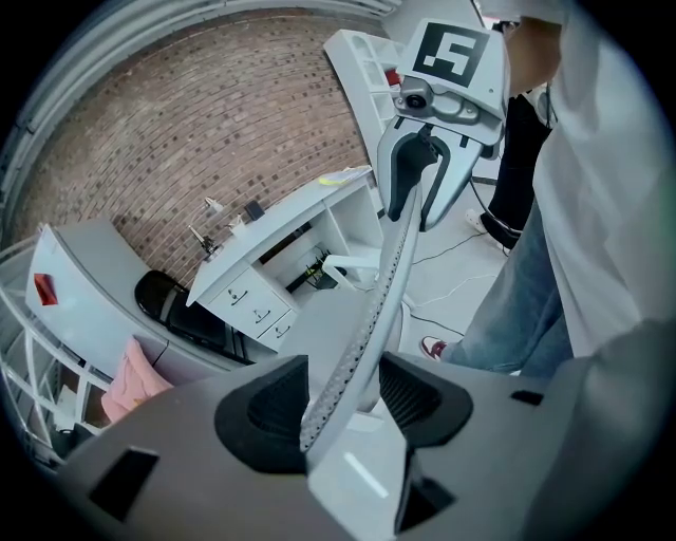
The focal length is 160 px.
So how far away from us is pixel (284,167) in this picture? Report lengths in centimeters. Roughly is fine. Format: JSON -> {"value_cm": 108}
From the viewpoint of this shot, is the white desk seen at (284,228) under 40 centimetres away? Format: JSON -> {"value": false}
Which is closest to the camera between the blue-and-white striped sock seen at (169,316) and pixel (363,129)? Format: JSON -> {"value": null}
